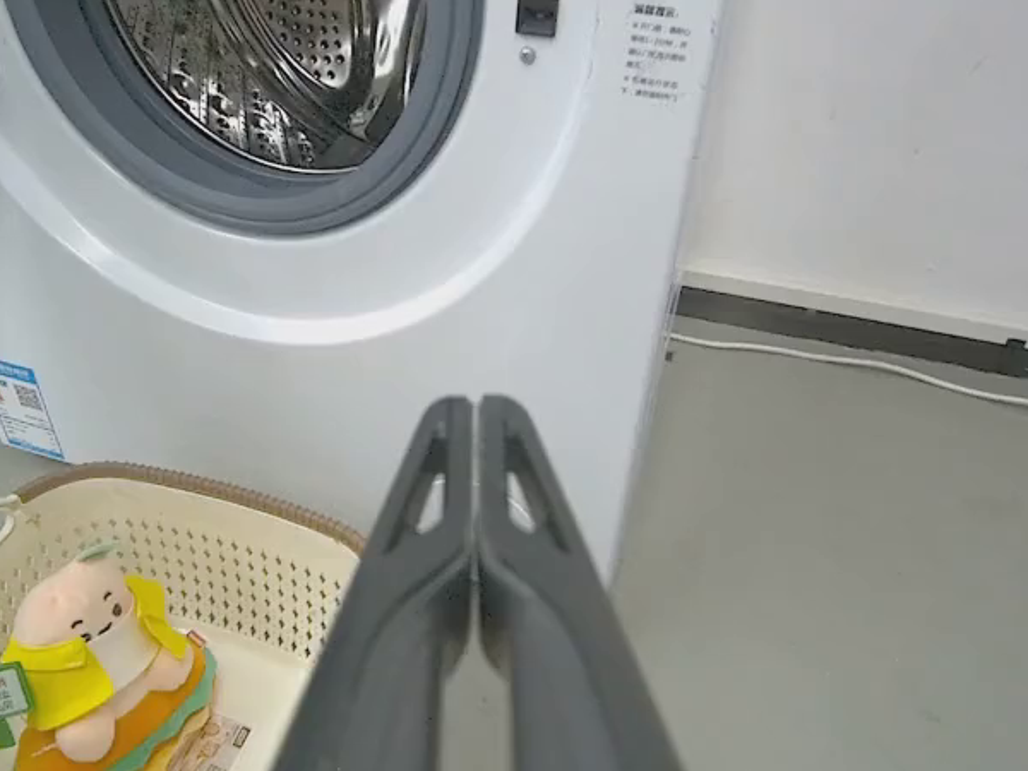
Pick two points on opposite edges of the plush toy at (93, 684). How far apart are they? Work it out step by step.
Real size ~ 13.3 cm
Endpoints: (12, 629), (177, 740)
Apparent size = sqrt((177 - 12)**2 + (740 - 629)**2) = 199 px
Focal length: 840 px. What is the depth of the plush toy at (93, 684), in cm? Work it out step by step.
Depth = focal length * real size / apparent size = 840 * 13.3 / 199 = 56.1 cm
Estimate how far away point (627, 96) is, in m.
0.441
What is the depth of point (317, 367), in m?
0.624
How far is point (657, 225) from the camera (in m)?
0.474
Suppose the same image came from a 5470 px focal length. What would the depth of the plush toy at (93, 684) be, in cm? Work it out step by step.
Depth = focal length * real size / apparent size = 5470 * 13.3 / 199 = 365.6 cm
